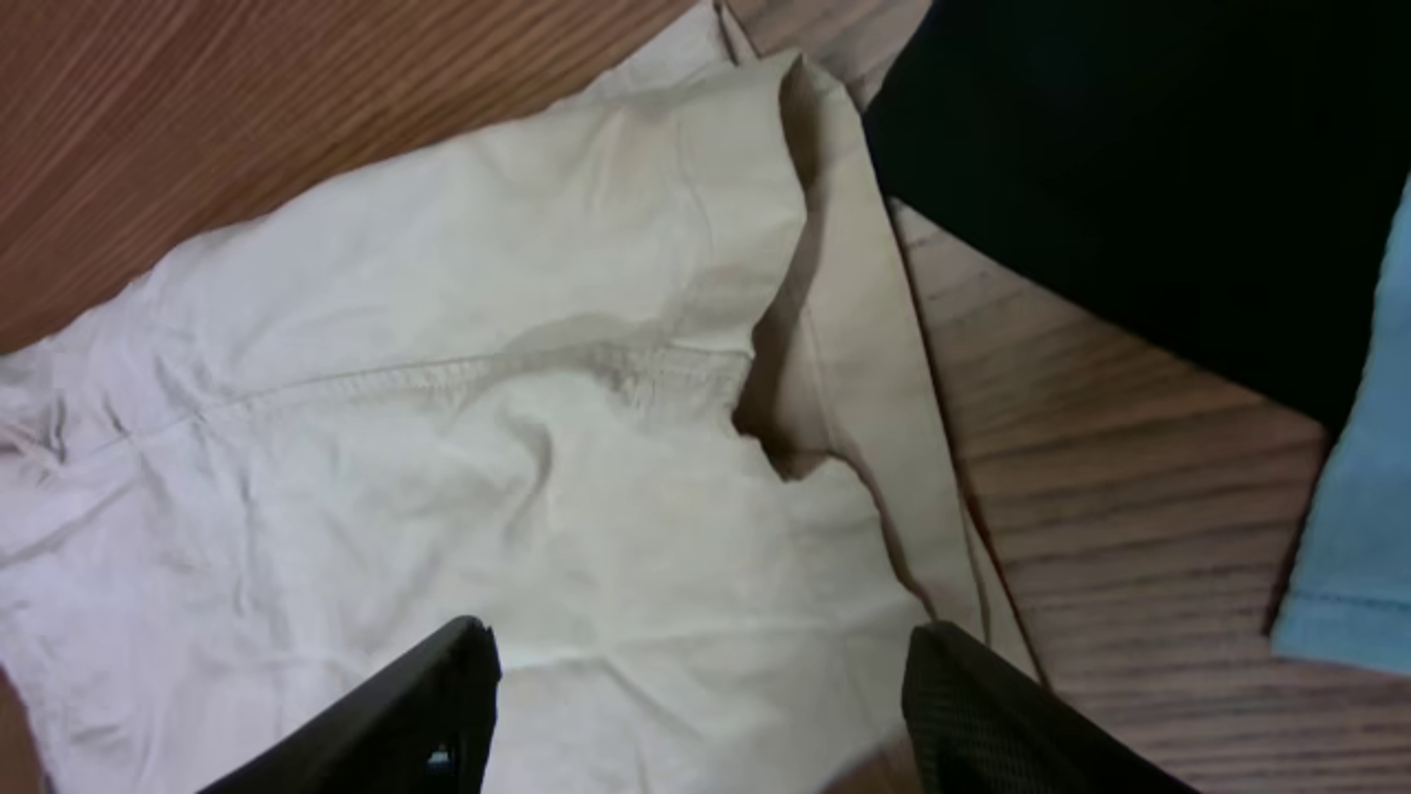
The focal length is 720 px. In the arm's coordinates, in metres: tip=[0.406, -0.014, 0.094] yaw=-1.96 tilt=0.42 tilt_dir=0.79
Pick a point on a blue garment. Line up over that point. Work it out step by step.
Blue garment: at (1345, 616)
Where the gripper would land: (853, 432)
Error right in the picture: about 0.107 m
Error up in the picture: about -0.025 m
Picture right, in the arm's axes = (cos(yaw), sin(yaw)) = (cos(-1.96), sin(-1.96)) = (-0.379, -0.925)
Picture up, in the arm's axes = (-sin(yaw), cos(yaw)) = (0.925, -0.379)
Move = error right * picture right + error up * picture up = 0.107 * (-0.379, -0.925) + (-0.025) * (0.925, -0.379) = (-0.064, -0.090) m
Goal = tip + move = (0.406, -0.014) + (-0.064, -0.090) = (0.342, -0.104) m
Distance to move = sqrt((-0.064)^2 + (-0.090)^2) = 0.110 m
Lined up to begin with (within 0.02 m)? 0.110 >= 0.02, so no
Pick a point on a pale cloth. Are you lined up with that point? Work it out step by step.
Pale cloth: at (375, 431)
Where the gripper would land: (853, 432)
Error right in the picture: about -0.157 m
Error up in the picture: about -0.018 m
Picture right, in the arm's axes = (cos(yaw), sin(yaw)) = (cos(-1.96), sin(-1.96)) = (-0.379, -0.925)
Picture up, in the arm's axes = (-sin(yaw), cos(yaw)) = (0.925, -0.379)
Move = error right * picture right + error up * picture up = -0.157 * (-0.379, -0.925) + (-0.018) * (0.925, -0.379) = (0.043, 0.152) m
Goal = tip + move = (0.406, -0.014) + (0.043, 0.152) = (0.449, 0.138) m
Distance to move = sqrt(0.043^2 + 0.152^2) = 0.158 m
Lined up (within 0.02 m)? 0.158 >= 0.02, so no
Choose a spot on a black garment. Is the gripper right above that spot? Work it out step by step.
Black garment: at (1154, 144)
Where the gripper would land: (853, 432)
Error right in the picture: about 0.057 m
Error up in the picture: about 0.070 m
Picture right, in the arm's axes = (cos(yaw), sin(yaw)) = (cos(-1.96), sin(-1.96)) = (-0.379, -0.925)
Picture up, in the arm's axes = (-sin(yaw), cos(yaw)) = (0.925, -0.379)
Move = error right * picture right + error up * picture up = 0.057 * (-0.379, -0.925) + 0.070 * (0.925, -0.379) = (0.043, -0.079) m
Goal = tip + move = (0.406, -0.014) + (0.043, -0.079) = (0.449, -0.093) m
Distance to move = sqrt(0.043^2 + (-0.079)^2) = 0.090 m
Lined up (within 0.02 m)? 0.090 >= 0.02, so no
